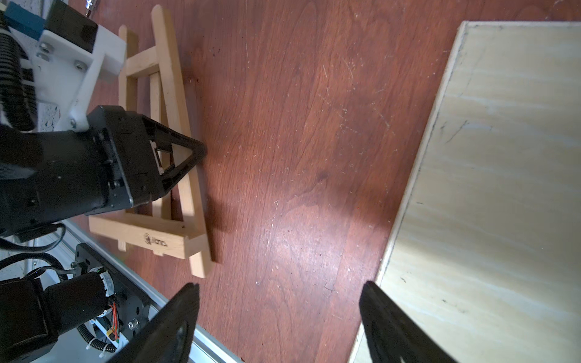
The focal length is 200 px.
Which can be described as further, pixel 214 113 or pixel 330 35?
pixel 214 113

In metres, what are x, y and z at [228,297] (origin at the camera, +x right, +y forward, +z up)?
(-0.069, 0.223, -0.119)

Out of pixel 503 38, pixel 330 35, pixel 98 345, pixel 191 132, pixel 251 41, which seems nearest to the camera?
pixel 503 38

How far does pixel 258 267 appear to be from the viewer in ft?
0.682

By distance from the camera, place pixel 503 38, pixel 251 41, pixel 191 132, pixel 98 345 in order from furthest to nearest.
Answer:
pixel 98 345, pixel 191 132, pixel 251 41, pixel 503 38

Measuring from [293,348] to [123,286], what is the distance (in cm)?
25.5

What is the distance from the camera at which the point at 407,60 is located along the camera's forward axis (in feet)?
0.510

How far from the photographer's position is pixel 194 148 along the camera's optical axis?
210 mm

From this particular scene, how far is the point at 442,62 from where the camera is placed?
14.8 centimetres

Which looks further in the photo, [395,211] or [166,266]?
[166,266]

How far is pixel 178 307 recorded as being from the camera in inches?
3.03

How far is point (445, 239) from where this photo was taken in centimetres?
14.6

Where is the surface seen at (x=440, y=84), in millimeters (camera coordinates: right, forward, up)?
(103, 146, 63)

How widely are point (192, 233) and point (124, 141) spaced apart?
97 mm

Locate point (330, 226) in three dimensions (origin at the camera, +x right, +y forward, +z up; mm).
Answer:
(34, 179, -36)

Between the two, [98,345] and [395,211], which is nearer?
[395,211]

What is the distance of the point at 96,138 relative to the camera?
152mm

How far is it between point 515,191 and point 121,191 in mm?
270

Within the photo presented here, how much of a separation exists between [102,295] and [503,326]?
0.437 metres

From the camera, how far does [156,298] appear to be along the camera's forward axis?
0.266 metres

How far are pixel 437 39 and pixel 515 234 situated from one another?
0.130 m

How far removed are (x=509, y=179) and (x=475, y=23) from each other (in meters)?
0.096

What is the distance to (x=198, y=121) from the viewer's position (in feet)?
0.761
